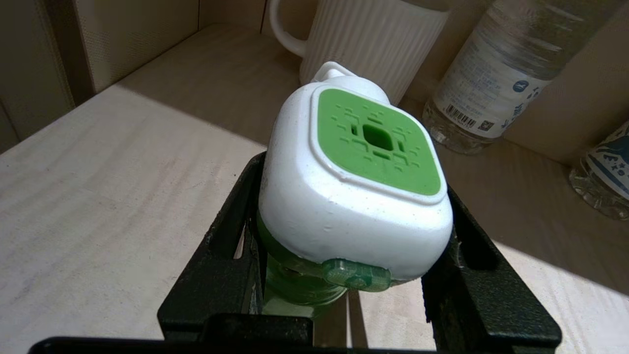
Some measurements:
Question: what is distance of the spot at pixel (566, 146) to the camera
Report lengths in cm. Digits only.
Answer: 31.7

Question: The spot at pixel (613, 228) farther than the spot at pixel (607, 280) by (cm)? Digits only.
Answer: 5.1

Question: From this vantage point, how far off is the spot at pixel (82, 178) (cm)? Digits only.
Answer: 16.5

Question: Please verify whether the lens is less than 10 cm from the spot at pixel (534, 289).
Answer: No

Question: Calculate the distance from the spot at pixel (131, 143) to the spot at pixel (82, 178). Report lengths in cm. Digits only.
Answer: 3.5

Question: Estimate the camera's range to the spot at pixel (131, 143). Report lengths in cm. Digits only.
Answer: 19.0

